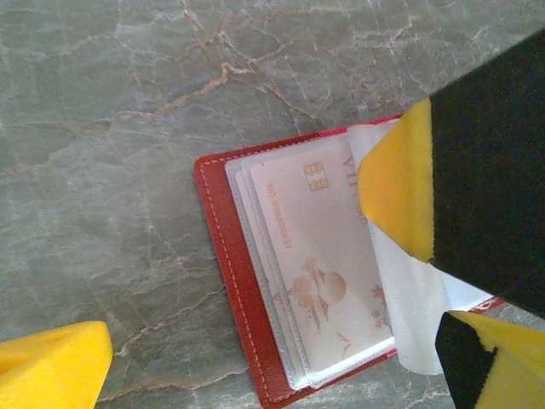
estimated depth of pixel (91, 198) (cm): 12.8
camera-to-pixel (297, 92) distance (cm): 15.5
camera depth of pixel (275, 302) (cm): 13.3
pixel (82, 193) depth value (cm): 12.7
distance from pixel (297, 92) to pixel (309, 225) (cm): 6.3
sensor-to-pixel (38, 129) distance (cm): 12.6
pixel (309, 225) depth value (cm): 13.7
